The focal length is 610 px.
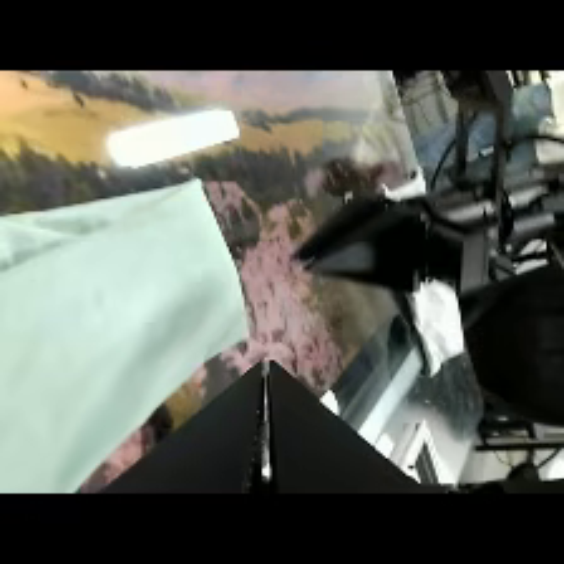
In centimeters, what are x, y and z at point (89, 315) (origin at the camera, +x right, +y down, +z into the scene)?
(-13.5, 1.9, 47.0)

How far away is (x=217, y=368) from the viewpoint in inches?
23.25

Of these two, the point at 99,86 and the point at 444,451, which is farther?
the point at 444,451

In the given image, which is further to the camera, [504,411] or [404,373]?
[504,411]

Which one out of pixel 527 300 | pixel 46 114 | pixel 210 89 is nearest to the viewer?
pixel 46 114

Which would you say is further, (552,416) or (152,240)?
(552,416)

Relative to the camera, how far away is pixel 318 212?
811 mm

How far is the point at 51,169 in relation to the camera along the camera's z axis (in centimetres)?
47.4

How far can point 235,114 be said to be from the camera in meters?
0.69

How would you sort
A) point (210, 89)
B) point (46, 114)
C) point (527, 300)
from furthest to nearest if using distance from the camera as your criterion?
point (527, 300) > point (210, 89) > point (46, 114)

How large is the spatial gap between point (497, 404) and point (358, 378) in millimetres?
1127

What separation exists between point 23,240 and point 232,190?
282mm

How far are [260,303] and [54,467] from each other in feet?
0.99

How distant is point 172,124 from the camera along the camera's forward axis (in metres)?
0.60

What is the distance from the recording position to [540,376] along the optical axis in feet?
5.53

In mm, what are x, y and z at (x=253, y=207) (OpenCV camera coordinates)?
(-11, -96, 689)

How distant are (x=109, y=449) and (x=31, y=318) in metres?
0.12

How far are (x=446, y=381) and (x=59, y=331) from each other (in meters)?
0.84

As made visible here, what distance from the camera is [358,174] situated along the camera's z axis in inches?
36.94

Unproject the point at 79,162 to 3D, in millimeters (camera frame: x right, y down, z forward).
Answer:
(-151, -106, 497)

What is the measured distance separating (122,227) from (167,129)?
5.32 inches

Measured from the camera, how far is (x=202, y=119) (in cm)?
64.1

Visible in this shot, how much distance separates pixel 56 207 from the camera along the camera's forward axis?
0.47 metres
